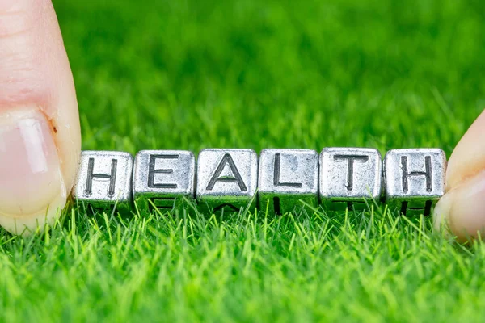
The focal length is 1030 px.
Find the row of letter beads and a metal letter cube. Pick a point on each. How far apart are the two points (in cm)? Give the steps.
Row of letter beads: at (263, 180), depth ≈ 11.1 cm
Metal letter cube: at (414, 179), depth ≈ 10.9 cm
Offset across the image ≈ 1.6 cm
Depth offset = 11.1 - 10.9 = 0.2 cm
Distance = √(offset across the image² + depth offset²) = √(1.6² + 0.2²) = 1.6 cm
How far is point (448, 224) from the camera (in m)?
0.10
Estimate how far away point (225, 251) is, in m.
0.10
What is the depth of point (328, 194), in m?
0.11
